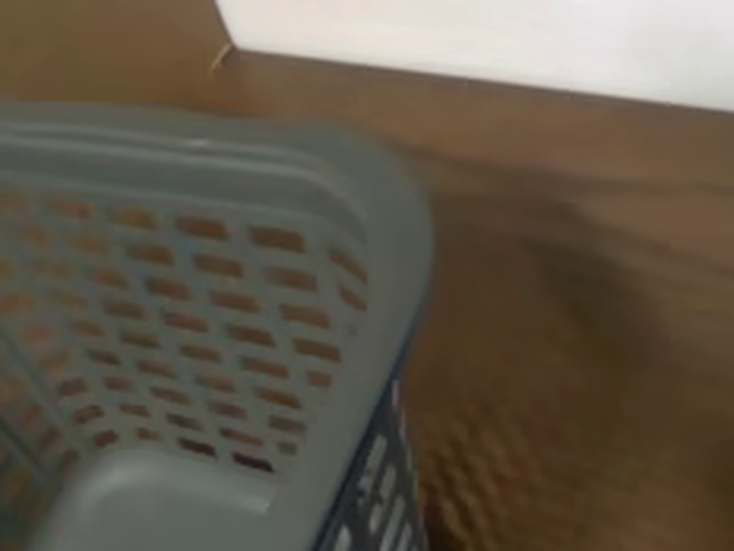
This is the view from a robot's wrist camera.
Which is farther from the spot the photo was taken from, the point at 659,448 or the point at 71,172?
The point at 659,448.
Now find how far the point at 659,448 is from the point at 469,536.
Around 0.111 m.
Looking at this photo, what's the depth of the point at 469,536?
Around 0.566 m.
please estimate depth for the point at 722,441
Around 0.563 m.
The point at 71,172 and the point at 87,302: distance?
Around 0.098 m.
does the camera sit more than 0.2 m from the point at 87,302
Yes.
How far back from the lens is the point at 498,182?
Around 0.715 m.
